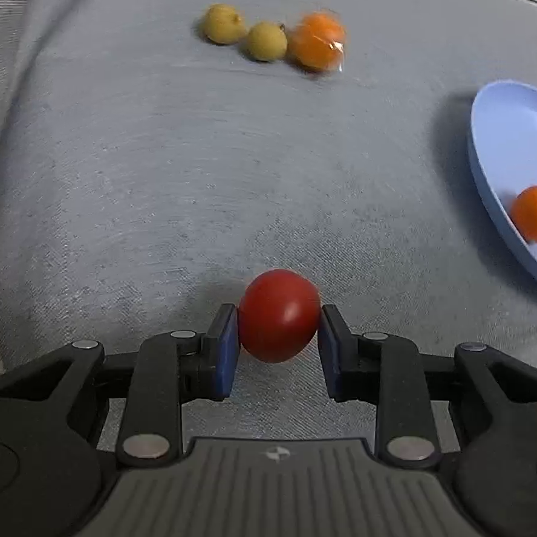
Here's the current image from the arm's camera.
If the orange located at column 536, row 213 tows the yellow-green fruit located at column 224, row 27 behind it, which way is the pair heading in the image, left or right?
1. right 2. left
1
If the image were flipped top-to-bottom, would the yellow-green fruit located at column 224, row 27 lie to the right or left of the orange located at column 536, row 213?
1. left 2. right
1
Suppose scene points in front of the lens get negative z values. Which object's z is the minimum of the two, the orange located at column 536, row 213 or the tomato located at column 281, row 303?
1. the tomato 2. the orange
2
